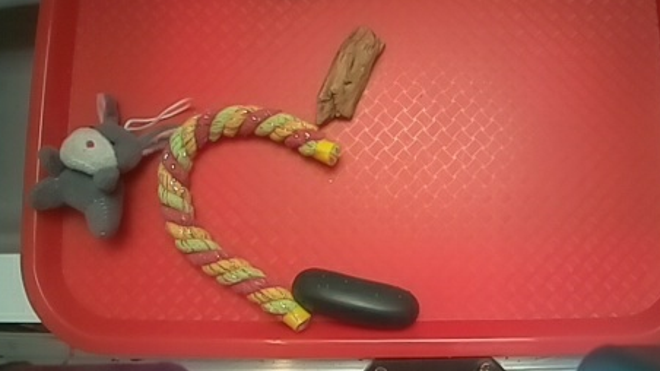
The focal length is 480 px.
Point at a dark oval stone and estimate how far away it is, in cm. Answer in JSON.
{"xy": [354, 297], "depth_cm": 26.1}
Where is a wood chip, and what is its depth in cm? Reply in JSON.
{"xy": [349, 73], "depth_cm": 29.0}
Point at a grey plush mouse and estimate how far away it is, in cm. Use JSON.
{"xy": [85, 171], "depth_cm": 26.8}
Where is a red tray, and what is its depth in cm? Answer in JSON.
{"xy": [559, 149], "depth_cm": 29.4}
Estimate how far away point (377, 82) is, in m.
0.30
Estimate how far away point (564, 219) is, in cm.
28.9
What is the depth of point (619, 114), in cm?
29.5
